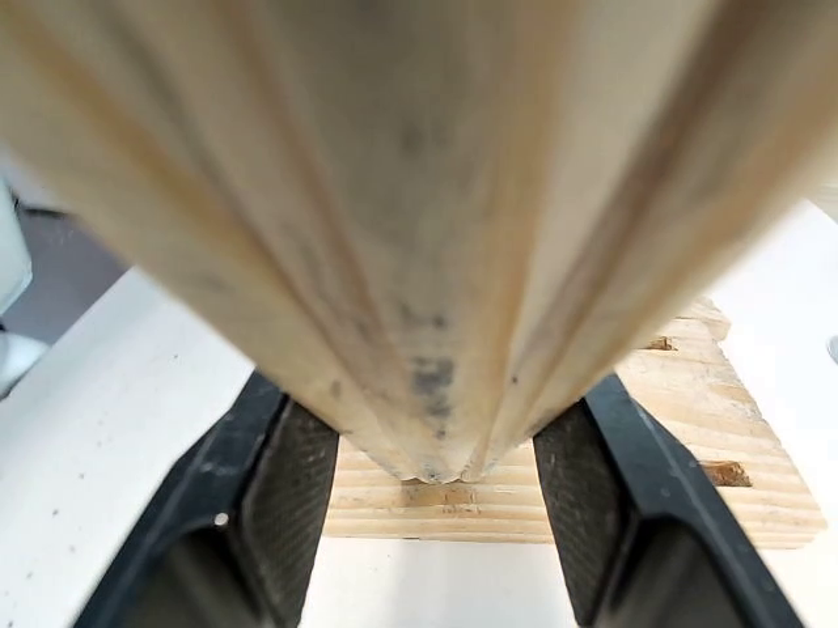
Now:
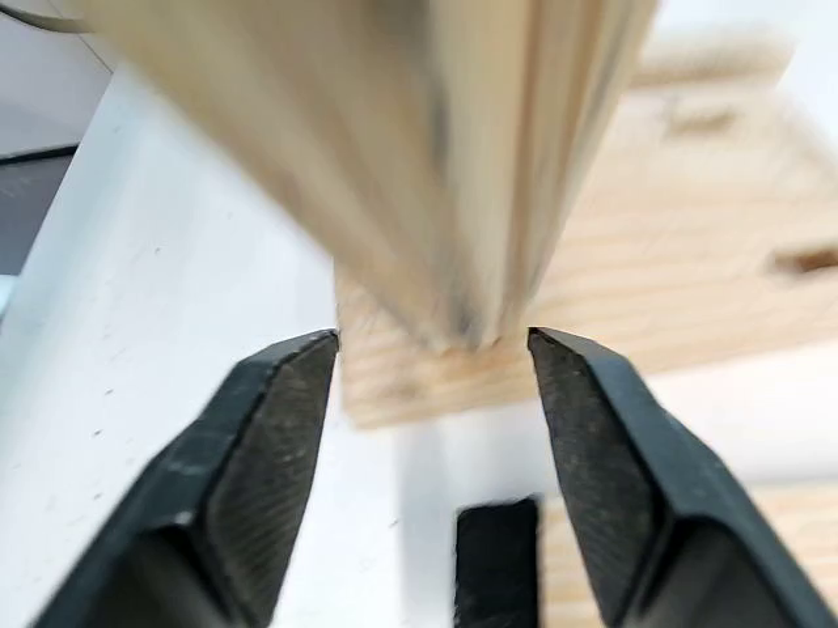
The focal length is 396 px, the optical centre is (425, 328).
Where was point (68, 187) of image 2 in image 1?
[122, 285]
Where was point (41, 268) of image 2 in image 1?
[70, 348]
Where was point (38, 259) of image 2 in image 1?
[72, 340]
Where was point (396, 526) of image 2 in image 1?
out of view
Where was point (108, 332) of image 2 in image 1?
[103, 419]
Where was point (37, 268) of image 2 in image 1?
[67, 347]
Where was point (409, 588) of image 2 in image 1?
out of view
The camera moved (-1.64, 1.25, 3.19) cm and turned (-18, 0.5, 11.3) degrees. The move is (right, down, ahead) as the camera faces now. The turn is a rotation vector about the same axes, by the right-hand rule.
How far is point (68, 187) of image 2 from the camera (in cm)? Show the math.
In image 1: (122, 285)
Lens distortion: small
Corrected for the turn = (122, 285) rotated by (18, -0.5, -11.3) degrees = (82, 218)
Shift in y = 218 - 187 = 31 px
Pixels from centre = 218 - 328 = -110 px
Depth = (focal length × move down - pixels from centre × move ahead) / shift = (396 × 1.25 - (-110) × 3.19) / 31 = (495 - (-350.9)) / 31 = 845.9 / 31 = 27.3 cm
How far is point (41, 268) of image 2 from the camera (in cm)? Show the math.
In image 1: (70, 348)
Lens distortion: small
Corrected for the turn = (70, 348) rotated by (18, -0.5, -11.3) degrees = (60, 294)
Shift in y = 294 - 268 = 26 px
Pixels from centre = 294 - 328 = -34 px
Depth = (focal length × move down - pixels from centre × move ahead) / shift = (396 × 1.25 - (-34) × 3.19) / 26 = (495 - (-108.46)) / 26 = 603.46 / 26 = 23.2 cm
